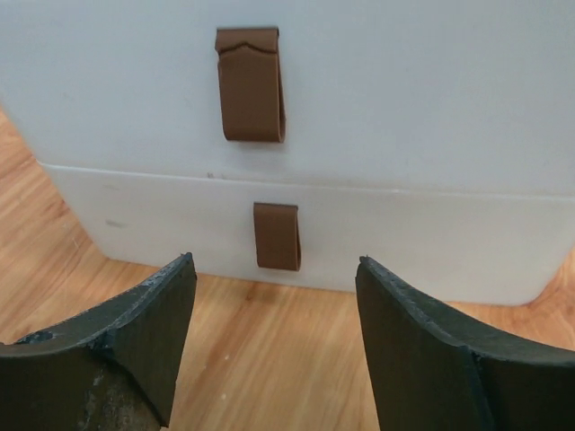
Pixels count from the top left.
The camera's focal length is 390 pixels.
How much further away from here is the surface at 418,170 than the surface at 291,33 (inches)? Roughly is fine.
The range offset of the surface at 418,170 beyond the surface at 291,33 is 1 in.
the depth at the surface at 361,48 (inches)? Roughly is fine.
From the lens, the surface at 361,48 is about 5 in away.
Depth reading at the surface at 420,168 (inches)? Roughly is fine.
The camera is separated from the surface at 420,168 by 6 in.
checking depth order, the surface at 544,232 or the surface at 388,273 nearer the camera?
In the comparison between the surface at 544,232 and the surface at 388,273, the closer to the camera is the surface at 388,273.
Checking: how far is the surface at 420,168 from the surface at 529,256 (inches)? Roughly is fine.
The 3D distance between the surface at 420,168 and the surface at 529,256 comes to 3 in.
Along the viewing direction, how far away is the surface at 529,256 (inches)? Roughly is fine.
Measured from the camera, the surface at 529,256 is 7 in away.
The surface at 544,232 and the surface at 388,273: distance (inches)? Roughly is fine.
Taking depth into account, the surface at 544,232 and the surface at 388,273 are 3 in apart.
